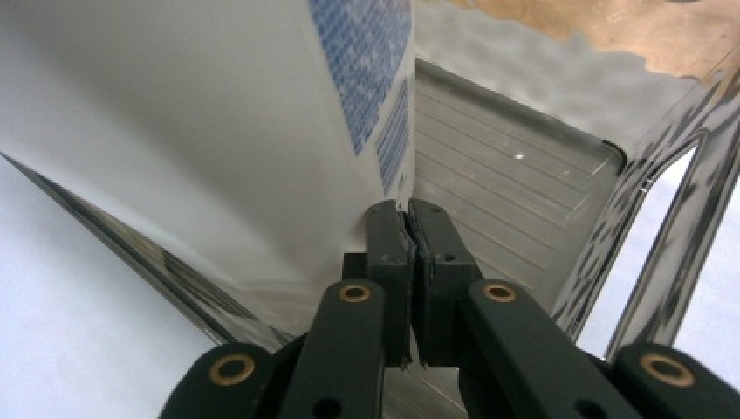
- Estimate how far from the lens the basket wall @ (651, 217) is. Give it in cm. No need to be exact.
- approx. 16cm
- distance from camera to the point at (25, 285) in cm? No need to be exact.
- approx. 17cm
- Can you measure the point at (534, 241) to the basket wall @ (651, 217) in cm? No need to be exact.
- approx. 5cm
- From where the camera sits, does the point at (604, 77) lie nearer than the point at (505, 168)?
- yes
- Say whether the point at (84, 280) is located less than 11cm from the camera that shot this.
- no
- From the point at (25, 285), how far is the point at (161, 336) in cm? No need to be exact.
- approx. 7cm
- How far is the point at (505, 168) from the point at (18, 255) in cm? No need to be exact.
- approx. 23cm
